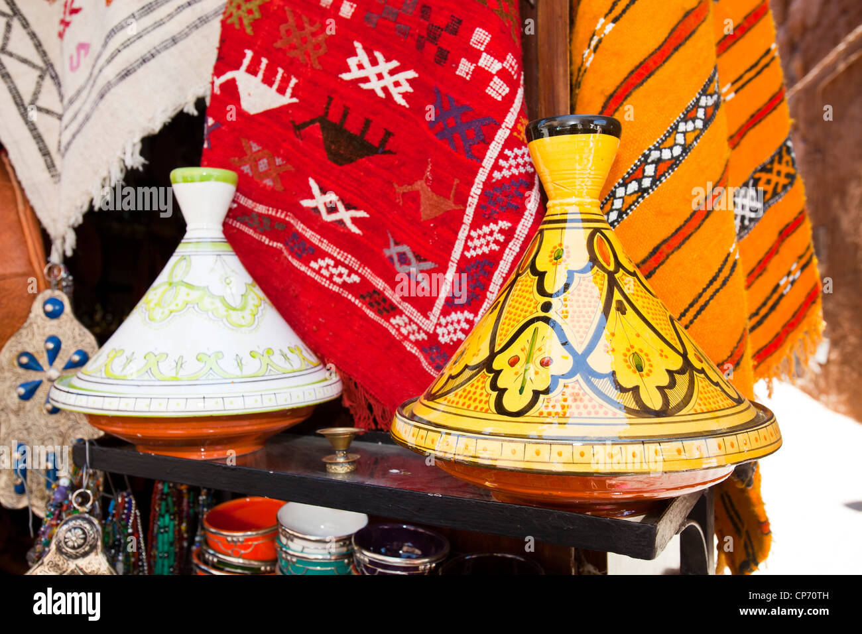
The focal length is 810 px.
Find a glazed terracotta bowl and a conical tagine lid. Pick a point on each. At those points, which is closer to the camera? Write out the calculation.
Glazed terracotta bowl: pixel (200, 431), depth ~ 74.8 cm
Conical tagine lid: pixel (582, 350), depth ~ 58.7 cm
Compare the depths: 58.7 < 74.8
Closer: conical tagine lid
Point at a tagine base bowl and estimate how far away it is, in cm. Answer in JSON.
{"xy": [587, 487], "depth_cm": 56.8}
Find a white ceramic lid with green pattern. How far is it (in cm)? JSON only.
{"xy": [199, 333], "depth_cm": 76.5}
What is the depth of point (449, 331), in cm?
77.8
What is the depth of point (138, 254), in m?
1.152
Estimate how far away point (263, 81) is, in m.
0.856
